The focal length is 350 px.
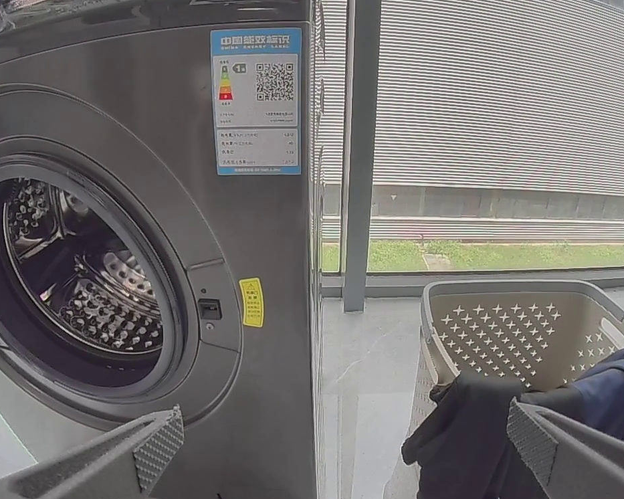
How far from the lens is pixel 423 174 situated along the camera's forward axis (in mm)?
1065

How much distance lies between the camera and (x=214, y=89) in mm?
241

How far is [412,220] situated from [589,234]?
78.2cm

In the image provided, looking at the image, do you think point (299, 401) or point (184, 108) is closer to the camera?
point (184, 108)

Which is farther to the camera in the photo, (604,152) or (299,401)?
(604,152)

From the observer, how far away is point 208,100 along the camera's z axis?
0.245m

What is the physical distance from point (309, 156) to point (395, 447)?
0.656 meters

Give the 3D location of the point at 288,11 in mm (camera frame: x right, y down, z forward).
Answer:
(-19, -168, 214)

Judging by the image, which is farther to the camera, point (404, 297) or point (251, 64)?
point (404, 297)

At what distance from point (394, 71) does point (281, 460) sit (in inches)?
38.87

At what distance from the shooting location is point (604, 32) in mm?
803

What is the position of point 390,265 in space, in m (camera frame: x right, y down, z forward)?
(0.275, 0.056, 1.207)

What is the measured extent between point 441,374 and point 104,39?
0.530m

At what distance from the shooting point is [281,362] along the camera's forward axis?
1.170 ft

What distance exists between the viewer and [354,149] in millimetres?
882

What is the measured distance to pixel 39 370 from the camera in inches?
16.20

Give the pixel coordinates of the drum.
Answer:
(77, 280)

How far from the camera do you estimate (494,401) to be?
35.8 centimetres
